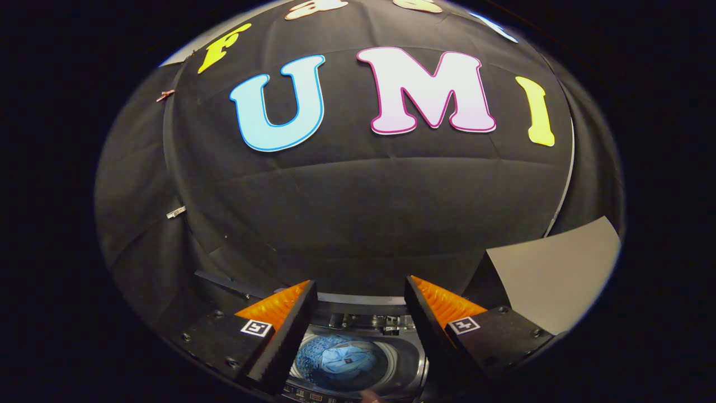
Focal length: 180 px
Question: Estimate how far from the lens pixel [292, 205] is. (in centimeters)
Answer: ~55.0 cm

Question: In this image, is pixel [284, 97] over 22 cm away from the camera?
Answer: yep

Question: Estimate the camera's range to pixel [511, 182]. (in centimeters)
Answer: ~43.2 cm

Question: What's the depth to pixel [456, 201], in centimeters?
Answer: ~48.8 cm

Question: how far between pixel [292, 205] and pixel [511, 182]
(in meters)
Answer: ~0.706 m

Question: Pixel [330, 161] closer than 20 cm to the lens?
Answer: nope

